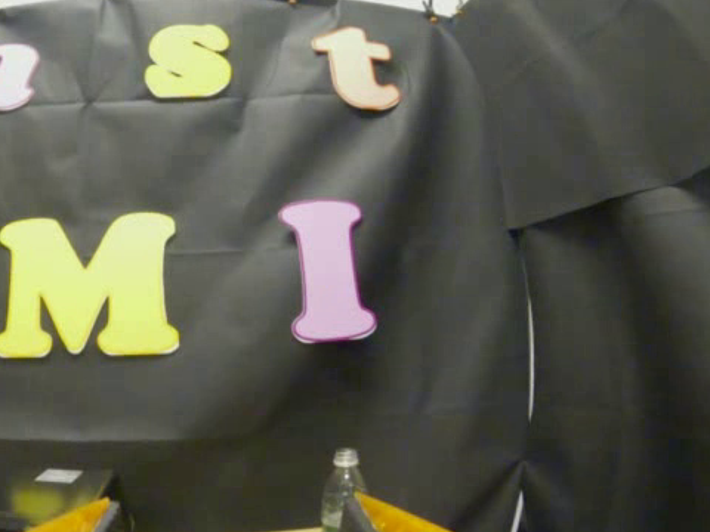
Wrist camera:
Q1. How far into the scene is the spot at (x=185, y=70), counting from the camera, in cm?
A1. Approx. 91.0 centimetres

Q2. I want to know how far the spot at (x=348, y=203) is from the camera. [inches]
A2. Approx. 35.5 inches

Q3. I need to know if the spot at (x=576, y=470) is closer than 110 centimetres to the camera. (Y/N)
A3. Y

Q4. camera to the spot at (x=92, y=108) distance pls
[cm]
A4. Approx. 82.4 centimetres

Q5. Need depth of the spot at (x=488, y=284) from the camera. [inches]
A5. Approx. 37.0 inches

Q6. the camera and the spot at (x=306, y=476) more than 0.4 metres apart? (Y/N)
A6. Y

